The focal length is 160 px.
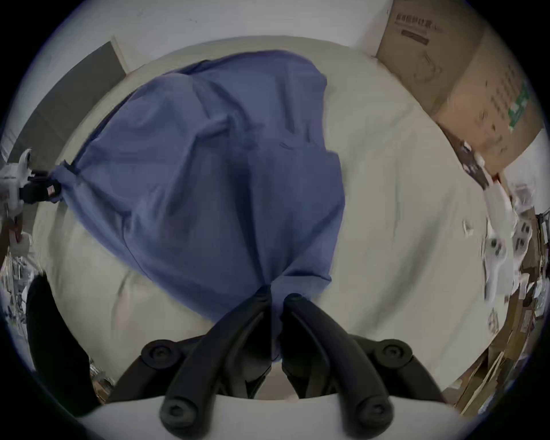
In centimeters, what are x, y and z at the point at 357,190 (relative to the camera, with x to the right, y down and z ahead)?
(7.1, -2.6, 12.6)

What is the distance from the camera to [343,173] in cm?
13.1

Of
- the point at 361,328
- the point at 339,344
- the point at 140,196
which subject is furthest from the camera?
the point at 140,196

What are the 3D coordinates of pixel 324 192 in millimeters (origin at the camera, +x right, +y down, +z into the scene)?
(39, -22, 124)

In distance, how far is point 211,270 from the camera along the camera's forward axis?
0.11 meters

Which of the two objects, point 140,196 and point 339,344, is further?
point 140,196

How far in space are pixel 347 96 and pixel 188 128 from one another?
0.22m

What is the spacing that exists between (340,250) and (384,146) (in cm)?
13.7

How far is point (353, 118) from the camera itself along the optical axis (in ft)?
0.52

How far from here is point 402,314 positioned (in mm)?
94

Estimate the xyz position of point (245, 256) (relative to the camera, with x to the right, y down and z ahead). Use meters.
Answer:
(-0.021, 0.026, 0.114)

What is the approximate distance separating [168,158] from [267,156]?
9.9 centimetres

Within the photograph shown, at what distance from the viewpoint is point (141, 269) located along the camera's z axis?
0.10 metres

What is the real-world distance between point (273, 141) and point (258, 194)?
0.175 ft

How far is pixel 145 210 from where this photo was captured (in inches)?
4.45

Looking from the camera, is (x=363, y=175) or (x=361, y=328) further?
(x=363, y=175)

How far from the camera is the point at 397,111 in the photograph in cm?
18.2

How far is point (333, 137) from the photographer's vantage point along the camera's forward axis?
14.5 cm

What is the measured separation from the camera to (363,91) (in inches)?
7.53

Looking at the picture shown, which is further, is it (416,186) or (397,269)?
(416,186)

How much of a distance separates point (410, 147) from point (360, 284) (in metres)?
0.19

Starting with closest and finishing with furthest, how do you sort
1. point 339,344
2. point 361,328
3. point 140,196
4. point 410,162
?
point 339,344, point 361,328, point 140,196, point 410,162

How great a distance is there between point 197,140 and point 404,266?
0.720ft
